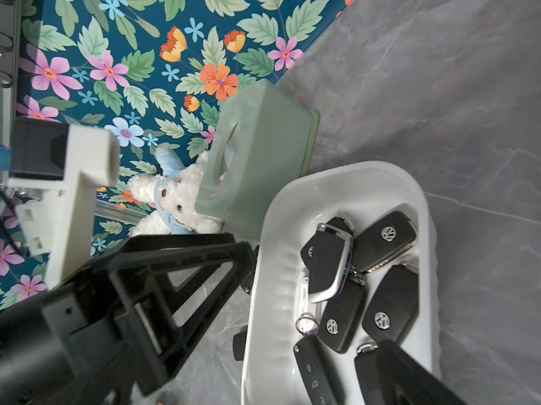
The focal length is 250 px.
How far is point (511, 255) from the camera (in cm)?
17.1
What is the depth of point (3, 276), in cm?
62.1
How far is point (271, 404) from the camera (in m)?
0.244
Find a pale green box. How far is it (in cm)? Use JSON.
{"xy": [258, 152], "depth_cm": 30.7}
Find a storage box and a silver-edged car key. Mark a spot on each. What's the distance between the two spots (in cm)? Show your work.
Storage box: pixel (260, 287), depth ≈ 26.4 cm
Silver-edged car key: pixel (329, 266), depth ≈ 24.5 cm
Offset in the image plane ≈ 7.1 cm
Depth offset = 26.4 - 24.5 = 1.9 cm
Total distance = √(offset in the image plane² + depth offset²) = √(7.1² + 1.9²) = 7.3 cm
